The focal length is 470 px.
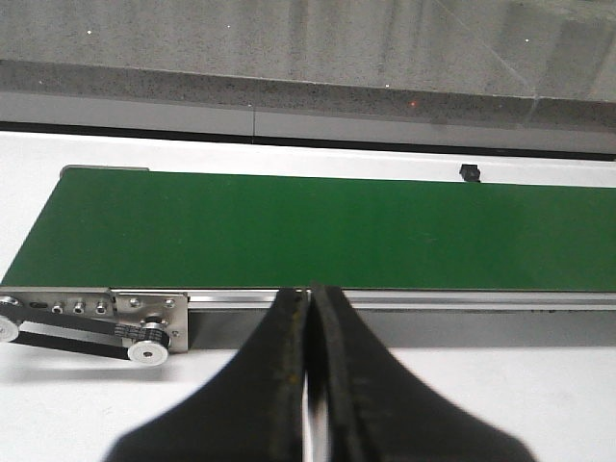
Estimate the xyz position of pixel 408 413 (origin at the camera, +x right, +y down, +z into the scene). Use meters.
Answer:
(0.014, 0.028, 0.065)

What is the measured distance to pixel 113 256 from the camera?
0.366 meters

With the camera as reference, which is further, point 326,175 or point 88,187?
point 326,175

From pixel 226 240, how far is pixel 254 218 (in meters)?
0.036

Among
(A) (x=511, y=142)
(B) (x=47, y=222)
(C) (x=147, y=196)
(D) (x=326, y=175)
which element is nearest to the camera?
(B) (x=47, y=222)

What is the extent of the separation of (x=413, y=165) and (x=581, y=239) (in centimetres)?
25.3

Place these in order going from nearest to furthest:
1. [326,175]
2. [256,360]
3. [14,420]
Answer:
[256,360]
[14,420]
[326,175]

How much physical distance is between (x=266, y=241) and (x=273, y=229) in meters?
0.016

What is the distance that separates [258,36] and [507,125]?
387mm

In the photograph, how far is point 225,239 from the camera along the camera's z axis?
394mm

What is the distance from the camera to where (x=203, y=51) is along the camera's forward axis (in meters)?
0.645

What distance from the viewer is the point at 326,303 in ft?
0.357

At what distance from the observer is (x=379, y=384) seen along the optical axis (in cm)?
7.4

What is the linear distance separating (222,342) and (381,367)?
1.110 feet

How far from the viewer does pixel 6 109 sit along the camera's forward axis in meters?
0.607

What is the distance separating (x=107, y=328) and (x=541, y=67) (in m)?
0.696

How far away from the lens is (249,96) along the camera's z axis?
608mm

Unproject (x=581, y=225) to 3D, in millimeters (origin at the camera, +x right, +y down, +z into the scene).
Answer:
(259, 15, 452)

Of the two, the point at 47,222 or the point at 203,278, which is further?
the point at 47,222

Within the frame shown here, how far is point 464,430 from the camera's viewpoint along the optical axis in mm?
61

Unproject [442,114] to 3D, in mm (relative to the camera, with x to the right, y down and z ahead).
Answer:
(179, -128, 636)

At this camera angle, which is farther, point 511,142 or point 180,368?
point 511,142

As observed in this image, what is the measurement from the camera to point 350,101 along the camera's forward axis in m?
0.617
